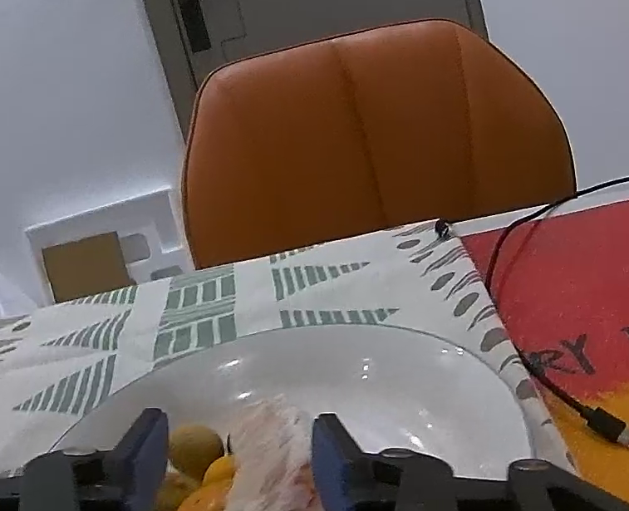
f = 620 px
Estimate the distance from the camera to the surface at x=499, y=264.
=> approx. 43.1 centimetres
Which one's nearer, the surface at x=351, y=399 or the surface at x=199, y=132?
=> the surface at x=351, y=399
How far away does the surface at x=308, y=405 sit from the point where this was shot?
=> approx. 29.3 centimetres
Check: the surface at x=276, y=307 nearer than 20 centimetres to camera? Write 1 for yes and 0 for no.
=> 0
